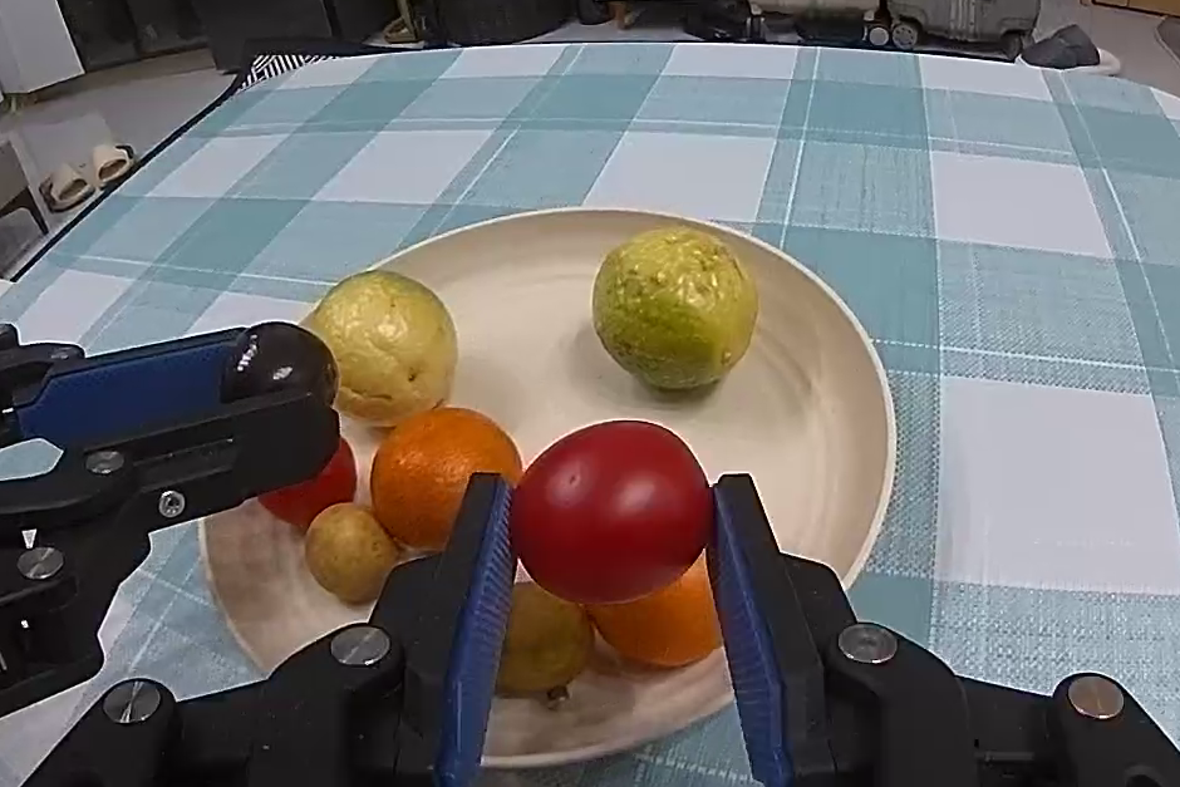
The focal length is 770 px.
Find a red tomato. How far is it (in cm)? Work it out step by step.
Position in the image: (610, 511)
Opposite edges: (520, 558), (699, 469)
Size in the image = sqrt((699 - 520)^2 + (558 - 469)^2) = 200 px
True size ≈ 3.0 cm
Distance from the camera = focal length * true size / size in the image = 770 * 3.0 / 200 = 11.6 cm
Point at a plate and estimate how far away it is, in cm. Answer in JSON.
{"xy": [806, 409], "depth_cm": 22.6}
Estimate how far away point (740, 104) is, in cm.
40.5
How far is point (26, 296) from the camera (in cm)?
36.2
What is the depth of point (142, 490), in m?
0.106
